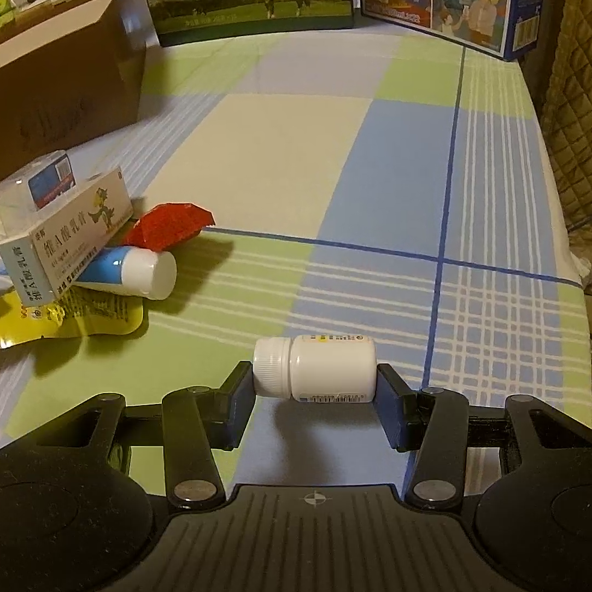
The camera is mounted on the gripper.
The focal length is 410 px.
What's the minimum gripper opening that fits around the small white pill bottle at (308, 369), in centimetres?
2.3
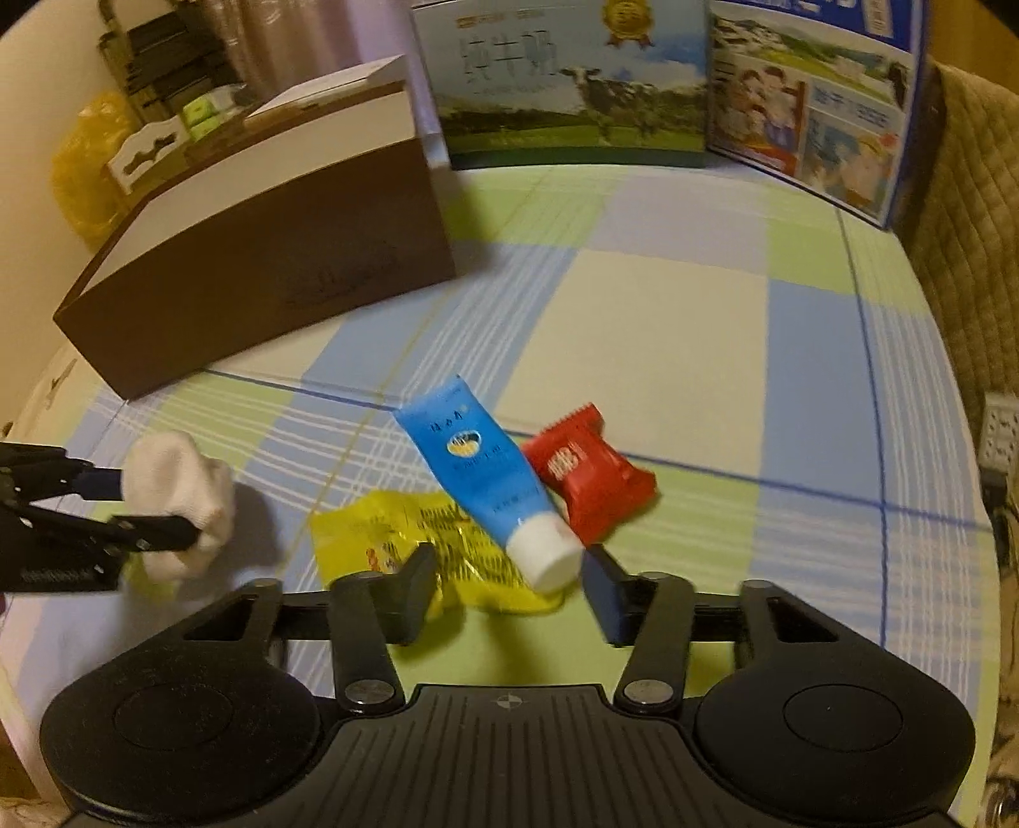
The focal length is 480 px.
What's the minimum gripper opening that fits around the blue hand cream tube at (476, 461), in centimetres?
3.7
